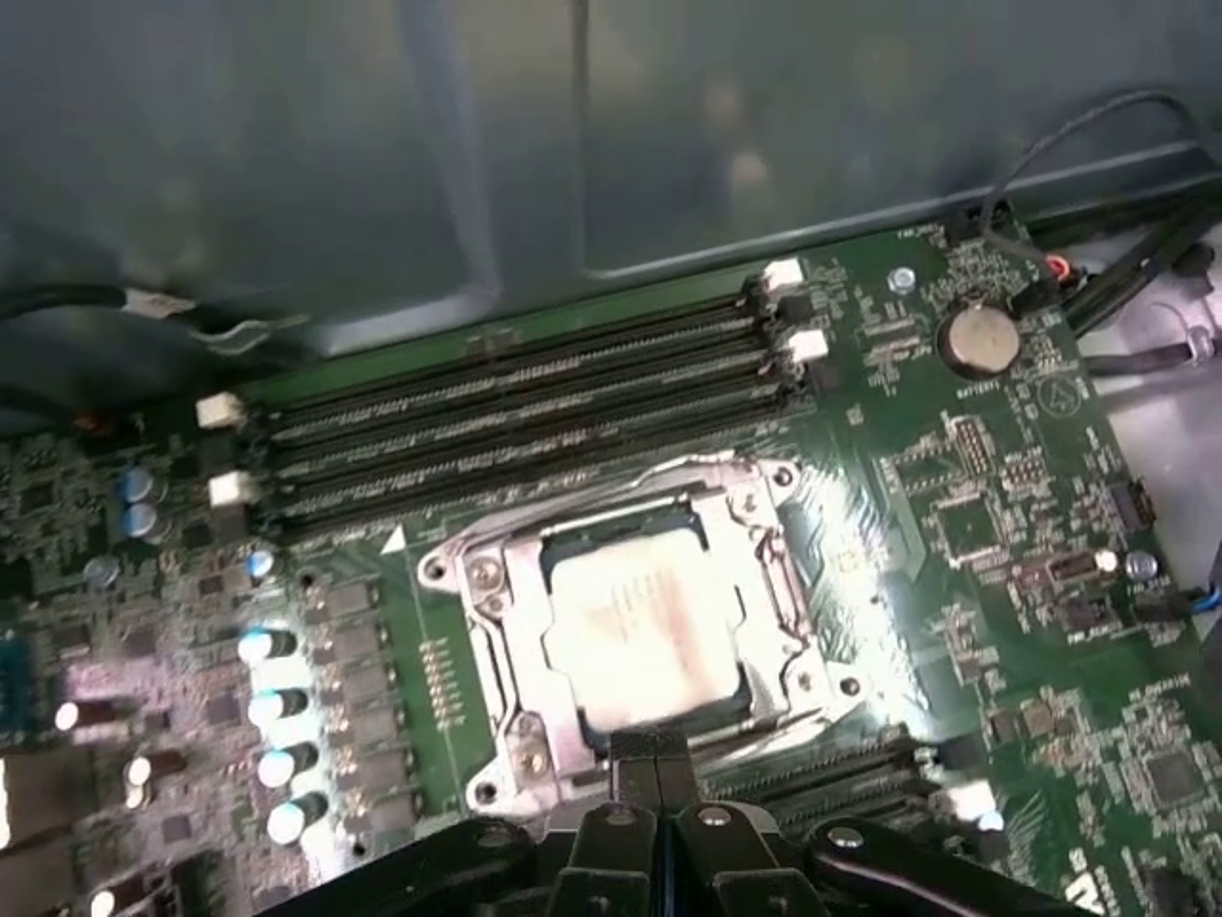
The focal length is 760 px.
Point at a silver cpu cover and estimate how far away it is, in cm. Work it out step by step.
Location: (634, 602)
Opposite edges: (479, 674), (797, 582)
Span in the image = √((797 - 479)² + (674 - 582)²) = 331 px
Real span ≈ 8.3 cm
Depth = focal length · real span / span in the image = 760 · 8.3 / 331 = 19.1 cm
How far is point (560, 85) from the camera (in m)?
0.133
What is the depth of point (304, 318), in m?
0.191
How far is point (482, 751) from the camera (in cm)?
18.5
